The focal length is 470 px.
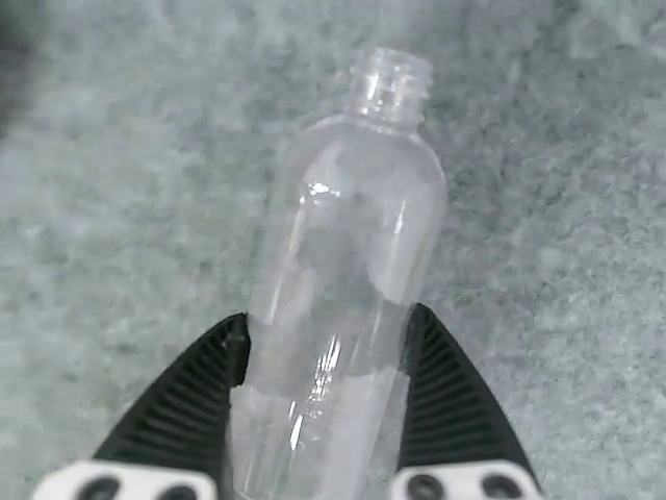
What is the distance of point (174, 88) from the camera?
14.8 cm

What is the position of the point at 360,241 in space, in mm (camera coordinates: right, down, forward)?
(5, -3, 137)

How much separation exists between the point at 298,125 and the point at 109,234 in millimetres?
75

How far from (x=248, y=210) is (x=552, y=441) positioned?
0.153 metres

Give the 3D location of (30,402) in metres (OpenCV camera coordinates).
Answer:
(-0.120, 0.058, 0.180)

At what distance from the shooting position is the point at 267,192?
0.158 m

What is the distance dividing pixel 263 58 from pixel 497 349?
0.435ft

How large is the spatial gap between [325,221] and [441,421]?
0.216 ft

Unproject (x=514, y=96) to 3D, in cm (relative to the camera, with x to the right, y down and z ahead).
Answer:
(5.5, -5.0, 15.1)

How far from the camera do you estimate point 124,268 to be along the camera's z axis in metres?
0.166

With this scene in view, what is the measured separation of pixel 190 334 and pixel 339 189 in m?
0.083

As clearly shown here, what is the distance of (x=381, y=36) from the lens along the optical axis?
0.476ft

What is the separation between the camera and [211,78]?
0.484 feet

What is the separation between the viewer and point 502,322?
176 mm

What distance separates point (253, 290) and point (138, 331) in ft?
0.150

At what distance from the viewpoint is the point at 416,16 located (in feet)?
0.471

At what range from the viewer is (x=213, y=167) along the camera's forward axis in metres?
0.155

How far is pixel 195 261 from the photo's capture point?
0.165 m
